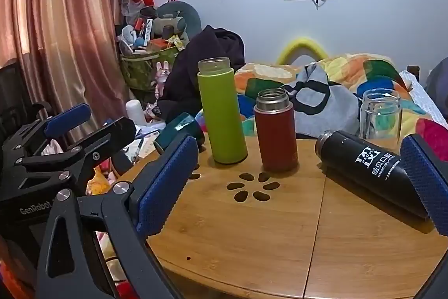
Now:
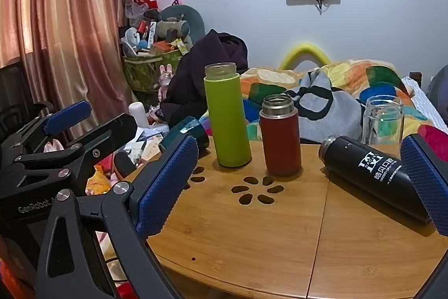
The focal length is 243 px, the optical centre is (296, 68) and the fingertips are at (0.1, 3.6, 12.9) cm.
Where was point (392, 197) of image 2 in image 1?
[391, 194]
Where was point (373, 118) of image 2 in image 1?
[370, 112]
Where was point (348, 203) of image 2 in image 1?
[345, 199]
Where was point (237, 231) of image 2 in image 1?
[232, 229]
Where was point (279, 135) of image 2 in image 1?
[274, 130]
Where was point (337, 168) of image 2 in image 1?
[333, 164]
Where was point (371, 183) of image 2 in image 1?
[368, 179]
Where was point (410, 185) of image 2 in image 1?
[408, 182]
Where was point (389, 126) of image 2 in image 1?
[387, 120]
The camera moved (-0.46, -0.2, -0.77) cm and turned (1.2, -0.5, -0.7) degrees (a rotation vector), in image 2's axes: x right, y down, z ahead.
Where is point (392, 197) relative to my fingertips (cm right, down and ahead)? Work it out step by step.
In image 1: (391, 194)
Lens distortion: too large to triangulate
Depth by eye ≈ 25.7 cm
Right of the camera ≈ 12.1 cm
Down from the camera ≈ 16.3 cm
From the fingertips = (right, down, depth) - fingertips = (12.1, 16.3, 25.7) - (0.1, 3.6, 12.9) = (12.0, 12.7, 12.8) cm
Between the fingers? no
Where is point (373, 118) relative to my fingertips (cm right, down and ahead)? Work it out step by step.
In image 1: (370, 112)
Lens distortion: small
With the camera's turn undone = (370, 112) rotated by (-1.2, 0.5, 0.7) degrees = (372, 118)
Disparity in x = 372 - 373 = -1 px, too small to triangulate
Depth by eye ≈ 35.9 cm
Right of the camera ≈ 12.0 cm
Down from the camera ≈ 7.8 cm
From the fingertips = (right, down, depth) - fingertips = (12.0, 7.8, 35.9) - (0.1, 3.6, 12.9) = (11.9, 4.2, 23.0) cm
Between the fingers? no
